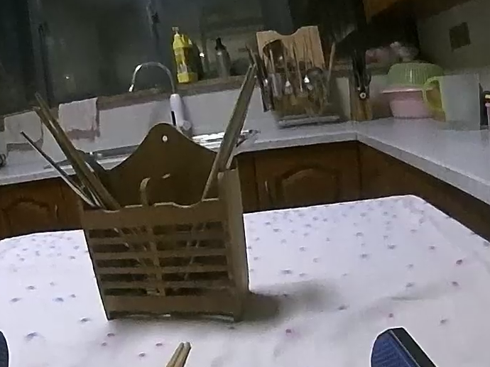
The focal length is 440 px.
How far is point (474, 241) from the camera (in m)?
0.435
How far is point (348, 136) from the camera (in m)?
1.362
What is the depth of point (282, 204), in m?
1.448
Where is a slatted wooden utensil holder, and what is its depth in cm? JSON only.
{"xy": [167, 252], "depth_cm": 39.8}
